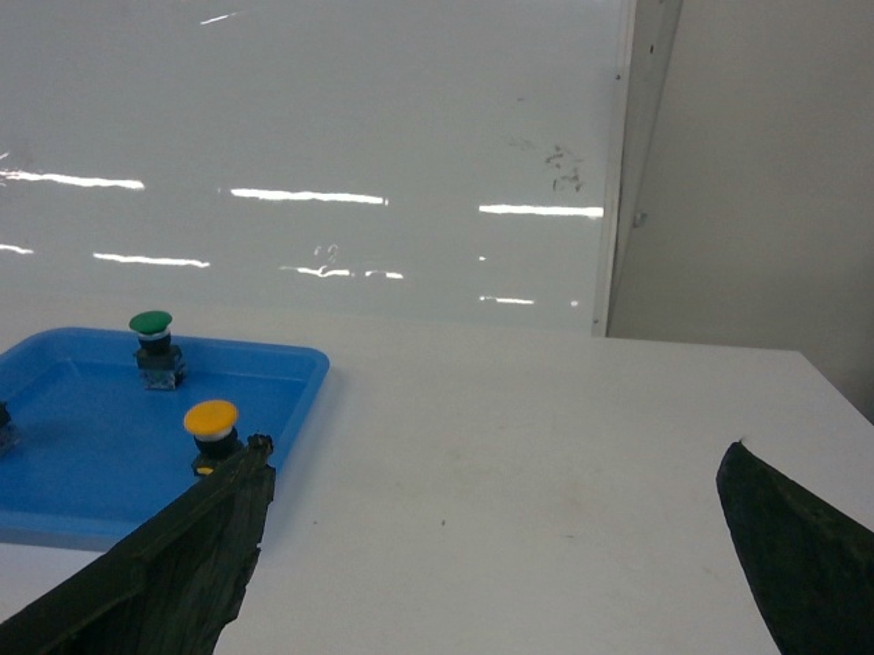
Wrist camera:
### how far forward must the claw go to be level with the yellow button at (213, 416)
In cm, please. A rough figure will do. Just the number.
25

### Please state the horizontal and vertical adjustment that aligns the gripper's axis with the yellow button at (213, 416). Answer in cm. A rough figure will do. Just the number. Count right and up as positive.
(-19, -19)

